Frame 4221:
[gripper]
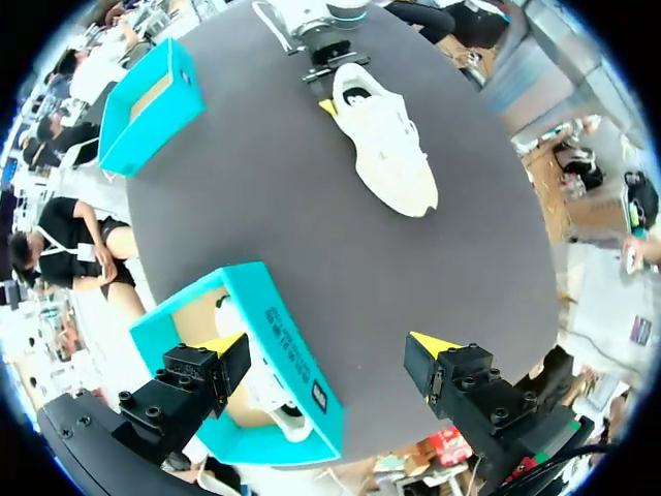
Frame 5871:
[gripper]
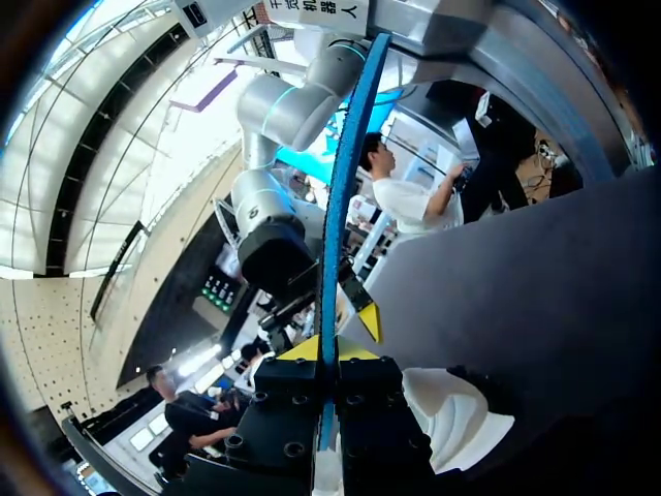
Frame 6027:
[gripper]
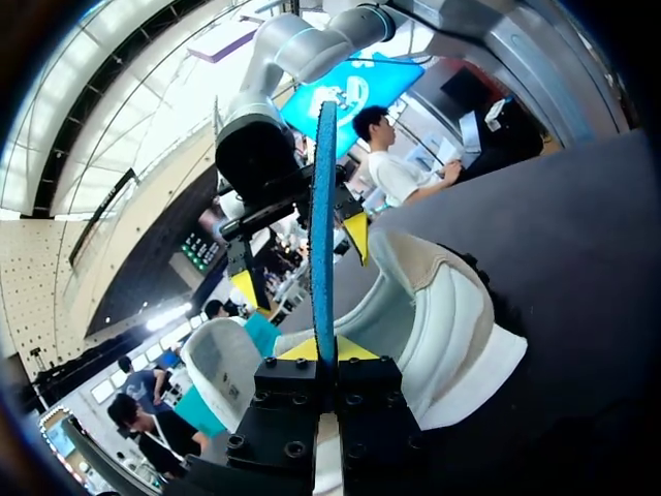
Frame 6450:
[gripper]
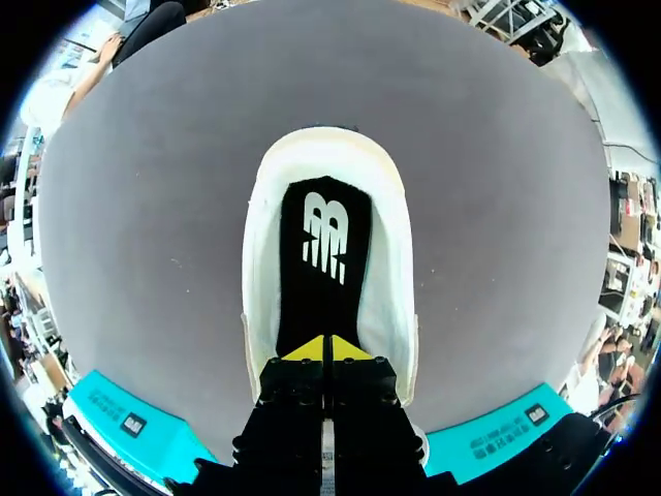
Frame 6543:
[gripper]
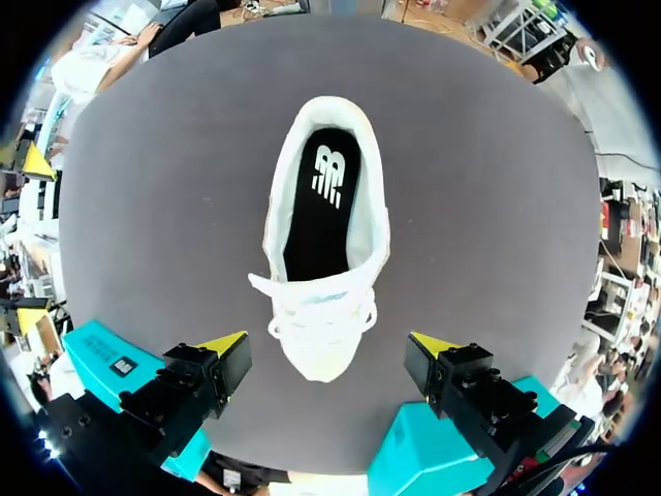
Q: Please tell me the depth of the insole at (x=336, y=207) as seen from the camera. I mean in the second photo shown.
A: Somewhere near 2.9 in.
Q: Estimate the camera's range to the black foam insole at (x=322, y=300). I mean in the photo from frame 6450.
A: It's 5.5 in away.
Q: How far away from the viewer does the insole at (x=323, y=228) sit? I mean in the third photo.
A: The depth is 3.2 in.
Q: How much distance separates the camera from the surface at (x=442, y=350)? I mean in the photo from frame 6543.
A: I'd estimate 2.9 in.
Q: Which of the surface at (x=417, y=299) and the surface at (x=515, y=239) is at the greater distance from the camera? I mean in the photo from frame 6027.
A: It would be the surface at (x=515, y=239).
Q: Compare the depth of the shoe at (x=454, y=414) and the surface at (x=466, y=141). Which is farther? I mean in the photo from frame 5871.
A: It would be the surface at (x=466, y=141).
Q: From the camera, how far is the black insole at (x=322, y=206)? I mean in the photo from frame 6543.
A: Roughly 8.2 in from the viewpoint.
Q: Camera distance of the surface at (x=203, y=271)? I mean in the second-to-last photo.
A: Estimated at 7.4 in.
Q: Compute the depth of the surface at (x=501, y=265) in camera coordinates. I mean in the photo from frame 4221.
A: Close to 14.1 in.
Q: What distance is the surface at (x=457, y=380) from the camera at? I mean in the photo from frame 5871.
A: The camera is 5.1 in from the surface at (x=457, y=380).
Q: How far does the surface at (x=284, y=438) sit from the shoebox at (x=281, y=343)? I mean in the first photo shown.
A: Around 10.8 in.
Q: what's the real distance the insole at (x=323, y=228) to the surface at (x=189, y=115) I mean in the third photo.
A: Just about 269.0 in.
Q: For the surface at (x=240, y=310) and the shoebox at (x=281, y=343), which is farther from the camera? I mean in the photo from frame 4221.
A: The shoebox at (x=281, y=343), by depth.
